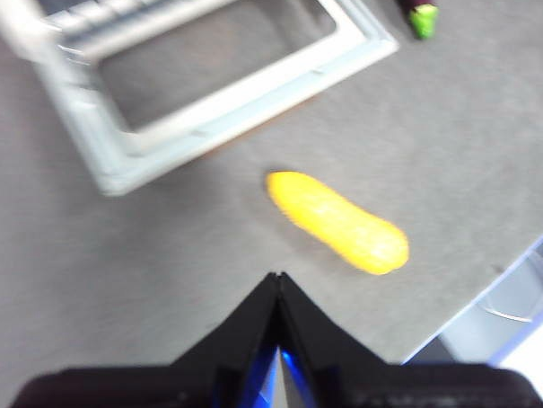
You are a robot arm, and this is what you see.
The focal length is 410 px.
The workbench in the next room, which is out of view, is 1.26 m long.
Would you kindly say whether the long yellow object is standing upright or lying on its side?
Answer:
Lying on its side
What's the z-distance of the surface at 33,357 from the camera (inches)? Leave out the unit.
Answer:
12.6
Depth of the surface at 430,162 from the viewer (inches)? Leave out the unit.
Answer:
15.9
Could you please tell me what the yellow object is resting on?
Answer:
The yellow object is resting on a plain grey surface.
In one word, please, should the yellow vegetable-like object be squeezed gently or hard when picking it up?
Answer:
Gently
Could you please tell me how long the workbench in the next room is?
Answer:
1.26 m
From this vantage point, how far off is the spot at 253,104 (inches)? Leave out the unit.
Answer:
13.6
